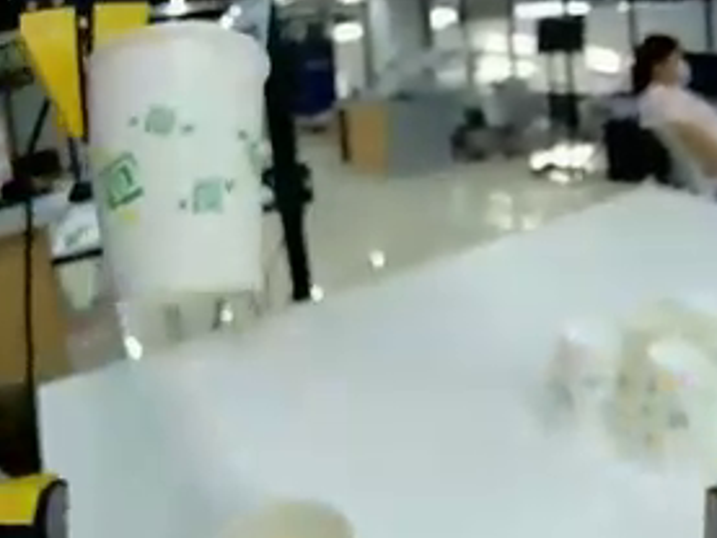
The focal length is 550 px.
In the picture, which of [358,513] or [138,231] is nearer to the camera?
[138,231]

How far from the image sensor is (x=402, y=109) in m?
5.226

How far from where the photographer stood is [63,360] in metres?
1.762

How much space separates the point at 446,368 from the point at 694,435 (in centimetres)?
24.9

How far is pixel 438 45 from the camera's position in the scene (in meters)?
5.734

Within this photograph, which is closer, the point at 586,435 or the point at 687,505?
the point at 687,505

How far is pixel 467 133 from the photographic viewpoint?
5.458 meters

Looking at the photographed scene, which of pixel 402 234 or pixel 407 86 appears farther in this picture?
pixel 407 86

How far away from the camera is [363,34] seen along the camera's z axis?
18.431 ft

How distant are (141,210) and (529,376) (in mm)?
419

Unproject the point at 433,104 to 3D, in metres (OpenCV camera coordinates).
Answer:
(0.754, -1.657, 5.327)

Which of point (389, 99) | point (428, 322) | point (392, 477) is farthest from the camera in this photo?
point (389, 99)

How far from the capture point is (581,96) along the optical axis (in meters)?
4.914

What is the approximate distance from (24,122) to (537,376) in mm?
6706

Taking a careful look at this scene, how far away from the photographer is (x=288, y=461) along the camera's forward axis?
16.17 inches

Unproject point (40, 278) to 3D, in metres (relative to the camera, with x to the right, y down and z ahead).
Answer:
(-1.116, 0.041, 1.693)

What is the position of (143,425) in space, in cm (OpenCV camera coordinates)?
(-20.0, 14.6, 46.9)

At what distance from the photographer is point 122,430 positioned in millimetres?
461

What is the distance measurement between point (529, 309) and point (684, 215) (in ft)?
1.666

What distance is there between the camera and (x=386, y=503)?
356 millimetres

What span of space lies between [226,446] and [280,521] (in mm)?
207

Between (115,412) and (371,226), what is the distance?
3521 millimetres

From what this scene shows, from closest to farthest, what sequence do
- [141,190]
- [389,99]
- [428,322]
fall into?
[141,190] < [428,322] < [389,99]
